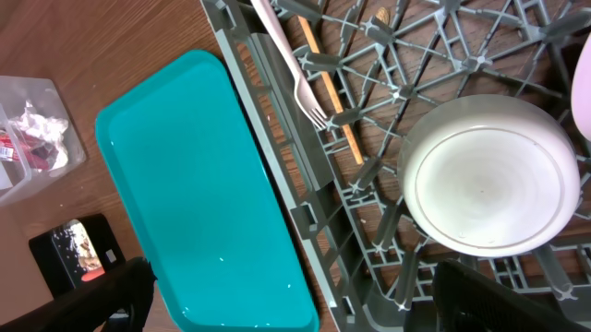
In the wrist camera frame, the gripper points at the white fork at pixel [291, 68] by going up.
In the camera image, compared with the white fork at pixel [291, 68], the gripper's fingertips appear lower.
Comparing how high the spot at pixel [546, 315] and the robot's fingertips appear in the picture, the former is lower.
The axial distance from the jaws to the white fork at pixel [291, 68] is 23.5 centimeters.
